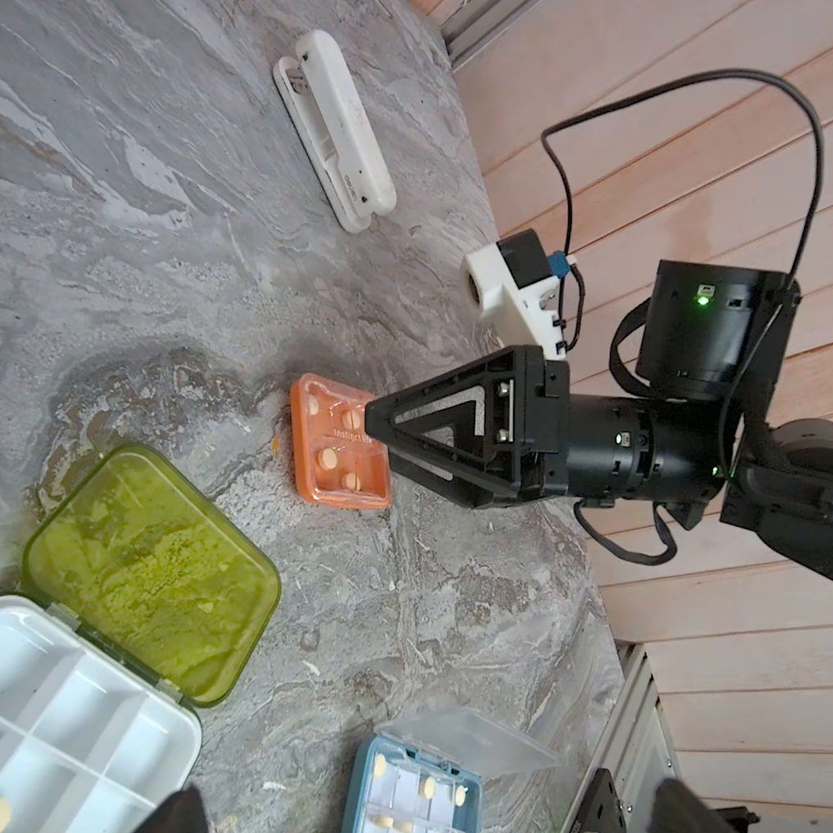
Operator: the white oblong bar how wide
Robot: Maybe 4.5 centimetres.
